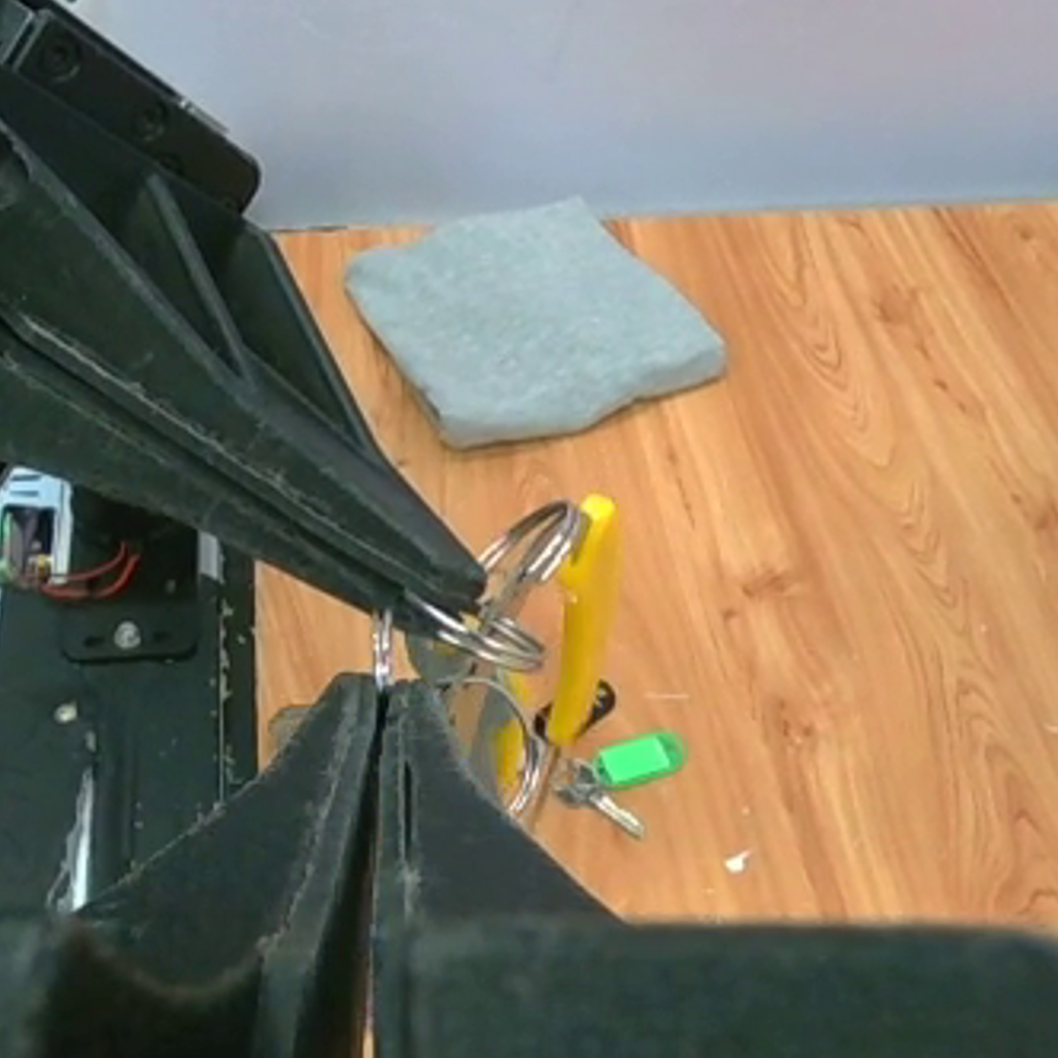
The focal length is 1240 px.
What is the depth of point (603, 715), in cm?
63.6
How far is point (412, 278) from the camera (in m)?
0.81
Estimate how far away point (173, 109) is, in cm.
18.9
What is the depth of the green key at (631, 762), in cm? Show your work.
Actual span ≈ 4.6 cm
Endpoints: (597, 773), (682, 748)
Span in the image = √((682 − 597)² + (773 − 748)²) = 89 px
Distance = focal length × actual span / span in the image = 1240 × 4.6 / 89 = 64.1 cm
